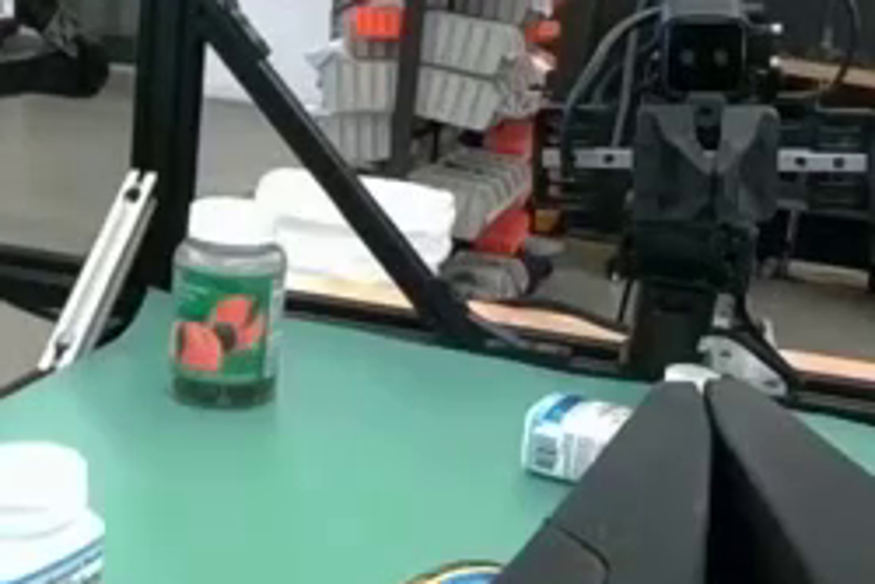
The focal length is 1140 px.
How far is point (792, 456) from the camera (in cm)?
8.6
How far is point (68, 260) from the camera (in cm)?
81.4
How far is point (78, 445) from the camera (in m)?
0.575
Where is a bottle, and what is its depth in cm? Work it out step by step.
Pixel: (225, 278)
Edge pixels: (229, 197), (229, 403)
Size in pixels = 403 - 197 = 206 px
Actual size ≈ 11.8 cm
Distance from the camera = focal length · actual size / size in pixels = 1140 · 11.8 / 206 = 65.3 cm
